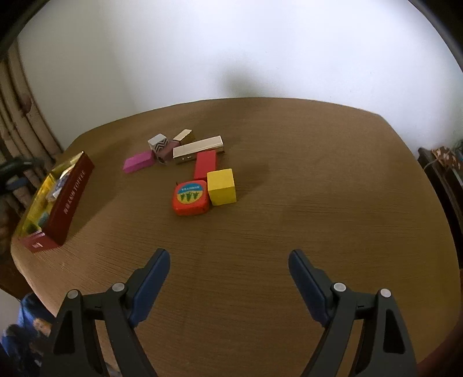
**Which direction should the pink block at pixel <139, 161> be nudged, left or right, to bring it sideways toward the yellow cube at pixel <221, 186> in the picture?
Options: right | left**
right

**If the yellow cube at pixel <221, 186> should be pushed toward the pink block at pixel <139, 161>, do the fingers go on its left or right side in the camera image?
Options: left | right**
right

